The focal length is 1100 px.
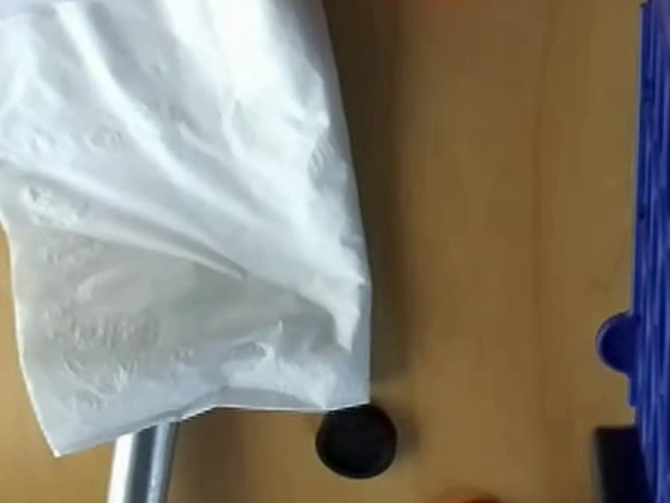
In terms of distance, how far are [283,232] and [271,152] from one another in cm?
2.9

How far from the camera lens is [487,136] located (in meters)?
0.369

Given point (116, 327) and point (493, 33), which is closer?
point (493, 33)

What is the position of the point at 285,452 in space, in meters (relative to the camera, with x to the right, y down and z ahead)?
(-0.019, 0.080, 0.443)

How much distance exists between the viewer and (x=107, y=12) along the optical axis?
0.372 m

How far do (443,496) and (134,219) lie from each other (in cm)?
15.7

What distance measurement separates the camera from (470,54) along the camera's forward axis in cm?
35.9

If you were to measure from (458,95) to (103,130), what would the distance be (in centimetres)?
11.7

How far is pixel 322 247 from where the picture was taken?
0.385 m

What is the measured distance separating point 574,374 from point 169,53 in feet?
0.577

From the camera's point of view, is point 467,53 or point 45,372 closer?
point 467,53

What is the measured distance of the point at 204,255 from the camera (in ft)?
1.317

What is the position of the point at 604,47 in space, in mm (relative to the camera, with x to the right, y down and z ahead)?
(85, -65, 348)

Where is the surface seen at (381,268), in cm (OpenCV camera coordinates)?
(1.7, 0.6, 39.9)

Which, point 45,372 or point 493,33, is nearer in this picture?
point 493,33

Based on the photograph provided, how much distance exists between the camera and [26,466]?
0.473 meters

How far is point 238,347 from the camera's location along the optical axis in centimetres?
39.6

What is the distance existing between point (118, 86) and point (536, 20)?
0.445ft

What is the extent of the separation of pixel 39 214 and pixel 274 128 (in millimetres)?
94

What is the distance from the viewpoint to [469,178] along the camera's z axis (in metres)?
0.377

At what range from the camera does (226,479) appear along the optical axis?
0.456 meters
